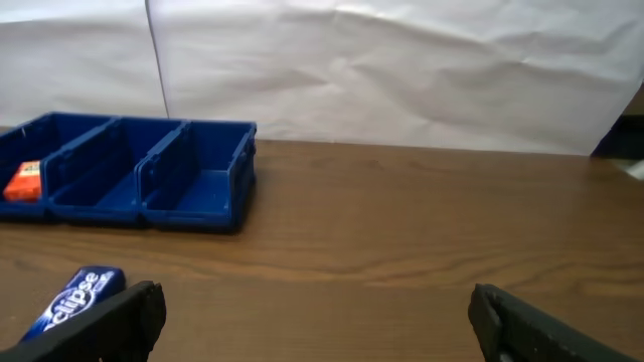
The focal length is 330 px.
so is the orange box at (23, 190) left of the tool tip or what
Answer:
yes
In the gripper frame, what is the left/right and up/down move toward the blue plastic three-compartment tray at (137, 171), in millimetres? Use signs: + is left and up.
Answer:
[196, -77]
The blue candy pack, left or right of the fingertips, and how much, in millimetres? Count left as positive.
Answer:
194
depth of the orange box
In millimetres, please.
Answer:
365
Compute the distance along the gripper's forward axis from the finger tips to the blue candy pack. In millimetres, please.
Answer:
130
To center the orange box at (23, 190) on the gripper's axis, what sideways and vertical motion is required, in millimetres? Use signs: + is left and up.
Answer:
[336, -106]
